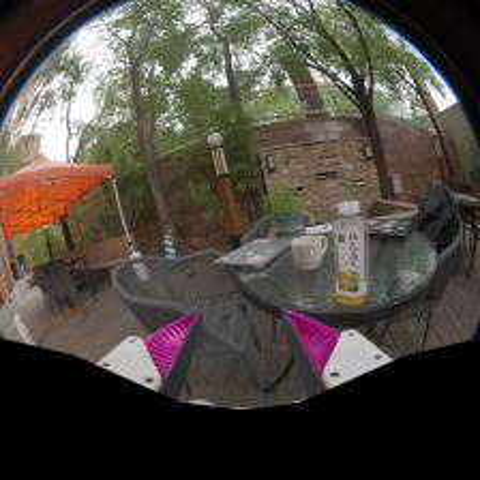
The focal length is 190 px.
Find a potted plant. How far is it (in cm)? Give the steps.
Location: (281, 202)
Edge pixels: (266, 211), (303, 211)
Span in the image = 303 - 266 = 37 px
True span: about 17.7 cm
Distance from the camera = focal length * true span / span in the image = 190 * 17.7 / 37 = 90.9 cm
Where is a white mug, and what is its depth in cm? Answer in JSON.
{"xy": [307, 251], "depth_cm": 48.3}
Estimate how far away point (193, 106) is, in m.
2.900
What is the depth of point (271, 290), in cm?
45.4
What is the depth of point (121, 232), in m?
3.618
